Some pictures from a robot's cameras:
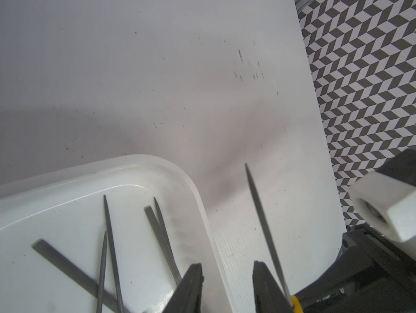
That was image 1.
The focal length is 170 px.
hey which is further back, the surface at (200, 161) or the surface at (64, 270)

The surface at (200, 161)

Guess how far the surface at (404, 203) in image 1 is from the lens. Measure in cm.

8.4 cm

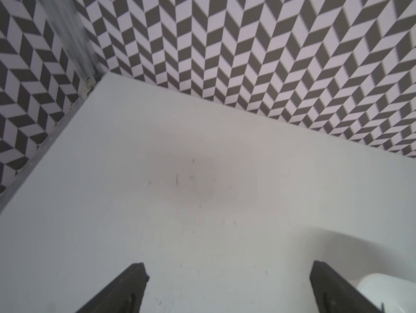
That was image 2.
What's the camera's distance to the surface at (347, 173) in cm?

37.1 cm

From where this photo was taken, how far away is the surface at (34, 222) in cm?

24.4 cm

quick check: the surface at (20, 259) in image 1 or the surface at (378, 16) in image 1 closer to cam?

The surface at (20, 259) in image 1

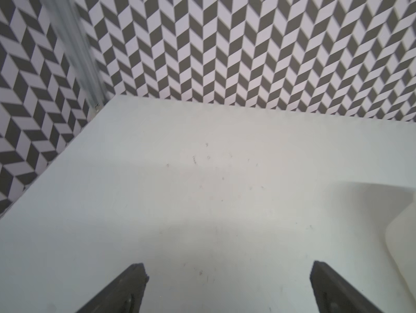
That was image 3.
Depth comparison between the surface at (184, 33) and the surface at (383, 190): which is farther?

The surface at (184, 33)

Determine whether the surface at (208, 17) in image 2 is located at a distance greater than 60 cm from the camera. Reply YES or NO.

NO

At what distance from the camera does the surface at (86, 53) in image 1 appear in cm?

19.3 cm

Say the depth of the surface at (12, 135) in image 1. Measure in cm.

15.0 cm

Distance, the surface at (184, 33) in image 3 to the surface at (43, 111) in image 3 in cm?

29.2 cm

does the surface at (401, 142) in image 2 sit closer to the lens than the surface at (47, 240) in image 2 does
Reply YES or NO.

NO

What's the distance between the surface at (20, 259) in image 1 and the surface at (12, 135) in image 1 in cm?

9.5 cm

